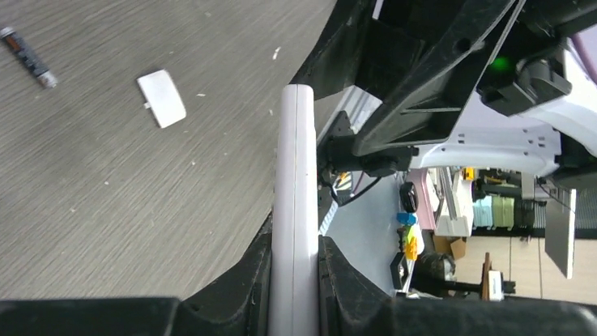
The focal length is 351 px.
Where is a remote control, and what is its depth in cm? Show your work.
Location: (296, 163)
Edges: (272, 232), (316, 232)
Span in the image = 316 - 272 = 44 px
Physical span: about 1.6 cm
Depth = focal length * physical span / span in the image = 351 * 1.6 / 44 = 12.8 cm
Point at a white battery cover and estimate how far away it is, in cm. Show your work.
Location: (161, 97)
Edges: (149, 74), (174, 123)
Span in the image = sqrt((174 - 149)^2 + (123 - 74)^2) = 55 px
Physical span: about 5.0 cm
Depth = focal length * physical span / span in the image = 351 * 5.0 / 55 = 31.9 cm
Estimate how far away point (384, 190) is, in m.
0.840
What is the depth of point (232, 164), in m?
0.419
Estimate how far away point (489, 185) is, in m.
1.413
